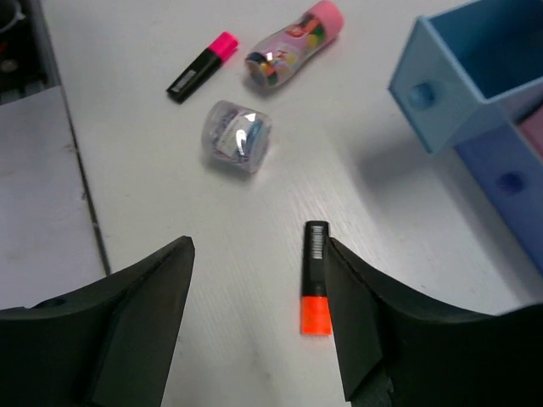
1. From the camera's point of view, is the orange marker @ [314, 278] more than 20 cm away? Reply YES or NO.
YES
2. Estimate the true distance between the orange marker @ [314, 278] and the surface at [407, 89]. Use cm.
17.8 cm
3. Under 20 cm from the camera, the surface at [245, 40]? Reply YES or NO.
NO
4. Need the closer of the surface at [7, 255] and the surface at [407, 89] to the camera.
the surface at [407, 89]
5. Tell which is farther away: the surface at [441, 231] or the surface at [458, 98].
the surface at [441, 231]
